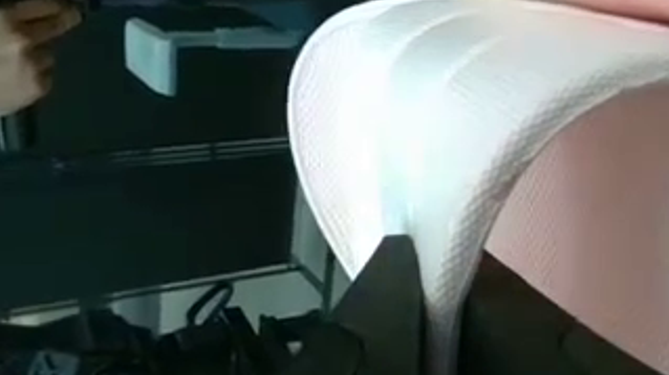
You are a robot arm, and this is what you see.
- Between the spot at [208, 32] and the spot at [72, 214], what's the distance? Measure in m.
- 1.3 m
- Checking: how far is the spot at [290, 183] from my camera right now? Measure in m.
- 2.6 m
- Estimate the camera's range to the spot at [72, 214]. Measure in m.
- 2.3 m
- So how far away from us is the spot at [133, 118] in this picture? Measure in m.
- 2.3 m
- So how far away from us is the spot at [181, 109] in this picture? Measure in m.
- 2.3 m
